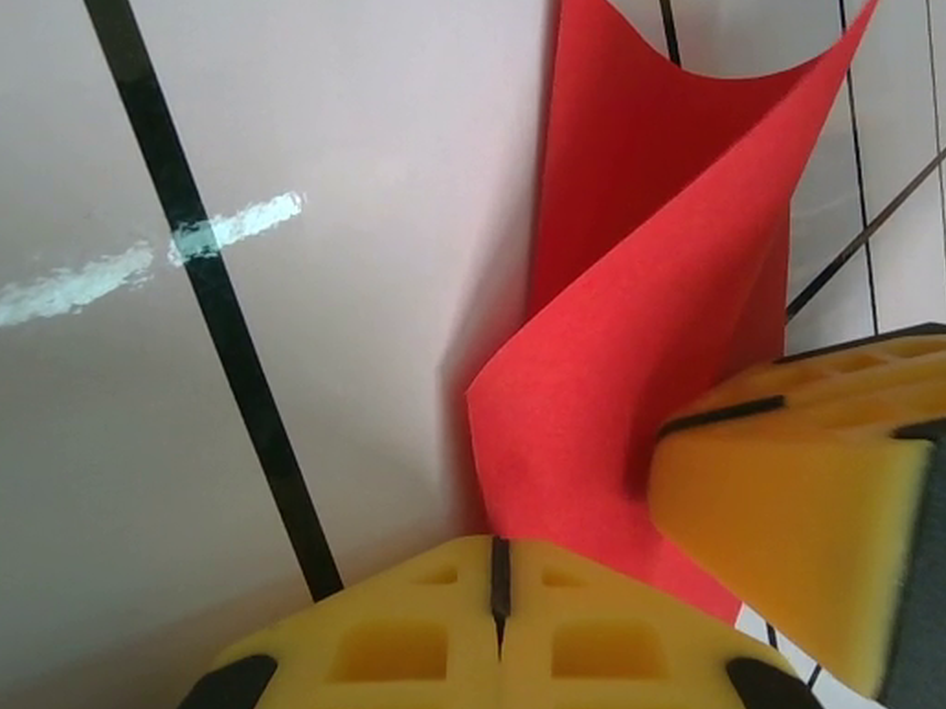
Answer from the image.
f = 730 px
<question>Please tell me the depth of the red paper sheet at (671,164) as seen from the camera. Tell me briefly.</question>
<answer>Estimated at 12.7 centimetres.</answer>
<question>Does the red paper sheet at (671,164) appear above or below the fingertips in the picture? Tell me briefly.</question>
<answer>In the picture, the red paper sheet at (671,164) is above the fingertips.</answer>
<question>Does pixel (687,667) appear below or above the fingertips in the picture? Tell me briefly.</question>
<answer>Pixel (687,667) appears below the fingertips in the picture.</answer>
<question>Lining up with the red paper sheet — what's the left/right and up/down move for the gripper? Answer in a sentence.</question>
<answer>I'd say 3.0 centimetres to the right and 3.9 centimetres up.</answer>
